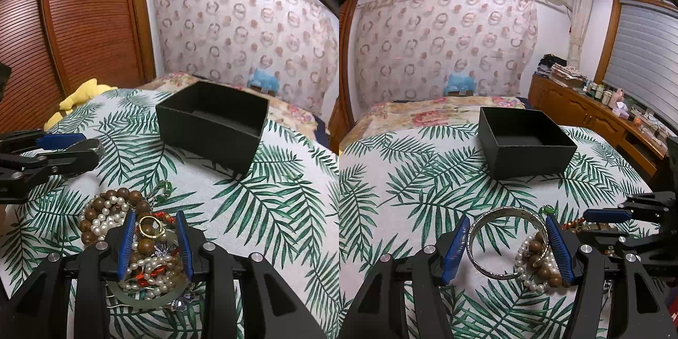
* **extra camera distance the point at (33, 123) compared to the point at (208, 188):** 46.5 centimeters
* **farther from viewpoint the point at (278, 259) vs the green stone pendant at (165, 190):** The green stone pendant at (165, 190)
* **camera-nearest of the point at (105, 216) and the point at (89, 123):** The point at (105, 216)
